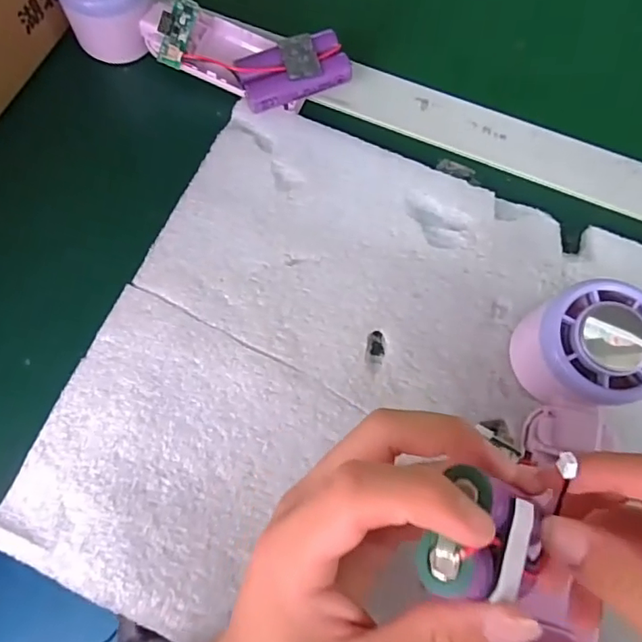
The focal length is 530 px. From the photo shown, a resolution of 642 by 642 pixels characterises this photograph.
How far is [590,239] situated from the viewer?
316mm

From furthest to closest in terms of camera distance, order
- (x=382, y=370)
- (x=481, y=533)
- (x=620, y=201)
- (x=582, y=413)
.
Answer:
(x=620, y=201), (x=382, y=370), (x=582, y=413), (x=481, y=533)

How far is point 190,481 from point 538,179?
0.888ft

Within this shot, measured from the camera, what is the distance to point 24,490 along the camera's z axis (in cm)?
26.8

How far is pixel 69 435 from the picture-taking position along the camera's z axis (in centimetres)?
27.3

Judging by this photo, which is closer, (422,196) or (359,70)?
(422,196)

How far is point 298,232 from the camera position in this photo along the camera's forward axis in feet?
1.009

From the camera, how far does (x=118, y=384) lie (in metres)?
0.278

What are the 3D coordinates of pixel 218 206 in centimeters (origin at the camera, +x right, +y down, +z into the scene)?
(-6.0, -6.8, 30.9)

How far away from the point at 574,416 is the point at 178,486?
0.194 m

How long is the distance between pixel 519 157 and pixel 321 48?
0.466 ft

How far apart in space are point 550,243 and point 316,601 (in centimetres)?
23.5

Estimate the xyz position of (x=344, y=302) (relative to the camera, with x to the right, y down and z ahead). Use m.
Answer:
(0.013, -0.011, 0.298)

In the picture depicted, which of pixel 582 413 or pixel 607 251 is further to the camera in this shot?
pixel 607 251

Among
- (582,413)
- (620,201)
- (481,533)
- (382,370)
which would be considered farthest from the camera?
(620,201)

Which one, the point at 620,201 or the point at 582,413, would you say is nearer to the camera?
the point at 582,413

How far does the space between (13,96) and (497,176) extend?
315mm

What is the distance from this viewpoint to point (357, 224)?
31.0cm

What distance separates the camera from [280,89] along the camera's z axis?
0.317 meters

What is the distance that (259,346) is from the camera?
287 millimetres

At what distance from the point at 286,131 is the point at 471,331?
0.536 feet

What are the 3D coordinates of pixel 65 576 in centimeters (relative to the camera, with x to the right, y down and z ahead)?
(-12.3, 12.3, 26.0)

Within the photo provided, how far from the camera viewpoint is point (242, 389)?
0.281 m
